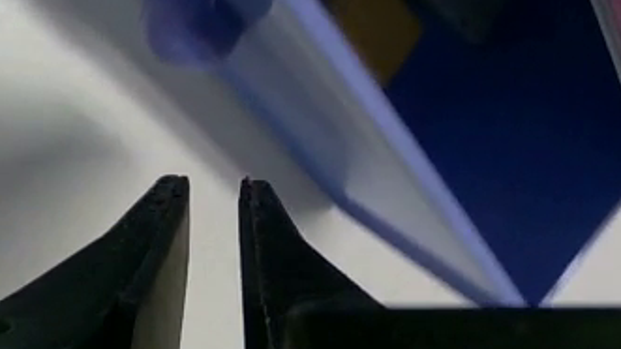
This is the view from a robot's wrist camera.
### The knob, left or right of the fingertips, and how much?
0.002m left, more or less.

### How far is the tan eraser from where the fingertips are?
0.078m from the fingertips.

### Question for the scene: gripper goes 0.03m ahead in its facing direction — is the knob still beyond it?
No

